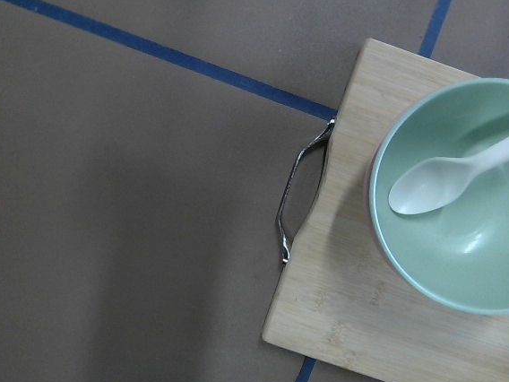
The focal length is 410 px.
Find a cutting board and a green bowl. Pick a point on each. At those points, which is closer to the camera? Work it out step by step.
Cutting board: at (344, 311), depth ≈ 31.2 cm
Green bowl: at (486, 254), depth ≈ 28.0 cm
Depths: 28.0 < 31.2
Closer to the camera: green bowl
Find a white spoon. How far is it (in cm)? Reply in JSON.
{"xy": [435, 181], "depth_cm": 27.3}
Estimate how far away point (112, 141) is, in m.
0.312
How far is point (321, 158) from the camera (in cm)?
31.6
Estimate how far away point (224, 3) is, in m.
0.311
